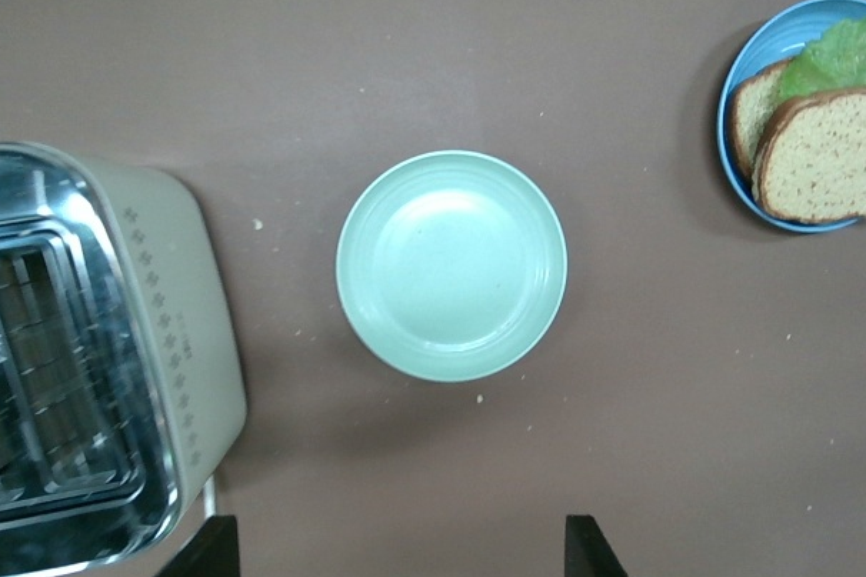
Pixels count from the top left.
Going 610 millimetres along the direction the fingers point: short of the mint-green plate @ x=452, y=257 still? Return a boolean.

False

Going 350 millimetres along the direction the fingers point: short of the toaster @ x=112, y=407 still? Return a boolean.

False

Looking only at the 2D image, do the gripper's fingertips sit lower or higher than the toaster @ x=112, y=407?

Lower

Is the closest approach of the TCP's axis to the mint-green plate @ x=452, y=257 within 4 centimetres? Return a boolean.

False

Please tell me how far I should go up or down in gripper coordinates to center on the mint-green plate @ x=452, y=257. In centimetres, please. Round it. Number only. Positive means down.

-9

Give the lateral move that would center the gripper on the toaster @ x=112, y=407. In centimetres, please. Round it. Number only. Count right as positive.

-18

